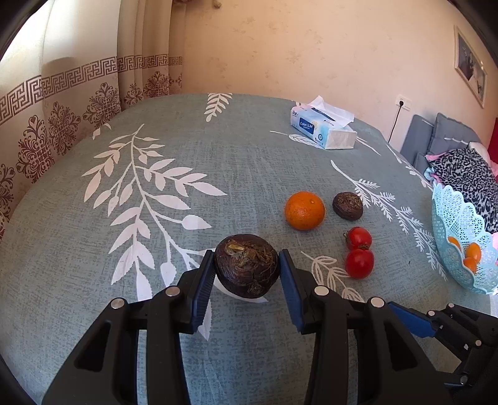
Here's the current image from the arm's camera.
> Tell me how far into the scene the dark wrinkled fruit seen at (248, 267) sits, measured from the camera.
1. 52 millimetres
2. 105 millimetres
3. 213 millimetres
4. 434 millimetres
2. 105 millimetres
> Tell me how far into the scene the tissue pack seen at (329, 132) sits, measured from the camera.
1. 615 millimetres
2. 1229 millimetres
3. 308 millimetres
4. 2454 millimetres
3. 308 millimetres
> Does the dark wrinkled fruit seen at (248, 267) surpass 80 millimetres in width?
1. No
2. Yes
1. No
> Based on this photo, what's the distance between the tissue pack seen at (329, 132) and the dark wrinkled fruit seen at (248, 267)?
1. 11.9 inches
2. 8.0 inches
1. 11.9 inches
